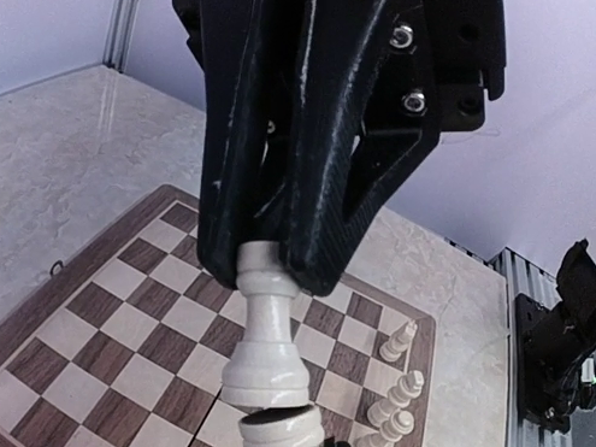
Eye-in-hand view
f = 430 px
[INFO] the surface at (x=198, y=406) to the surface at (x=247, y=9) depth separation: 14.2 centimeters
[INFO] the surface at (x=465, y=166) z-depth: 57.8 centimeters
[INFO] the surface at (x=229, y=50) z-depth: 9.0 centimeters
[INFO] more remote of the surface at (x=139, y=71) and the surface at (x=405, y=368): The surface at (x=139, y=71)
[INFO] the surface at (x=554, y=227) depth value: 56.8 centimeters
